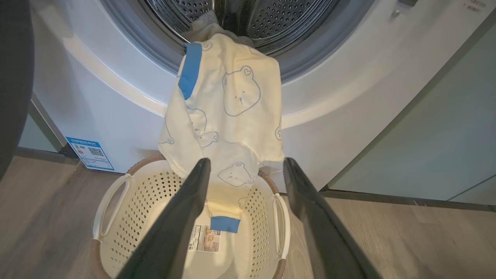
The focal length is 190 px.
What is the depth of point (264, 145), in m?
0.318
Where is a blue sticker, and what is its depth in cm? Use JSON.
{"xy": [88, 150], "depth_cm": 40.0}
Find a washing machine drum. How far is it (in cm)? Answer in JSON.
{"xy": [302, 41], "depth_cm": 28.2}
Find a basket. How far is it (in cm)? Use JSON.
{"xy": [250, 256], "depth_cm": 39.0}
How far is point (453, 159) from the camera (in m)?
0.400
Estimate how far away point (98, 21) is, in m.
0.234
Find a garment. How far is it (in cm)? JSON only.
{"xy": [223, 114], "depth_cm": 30.3}
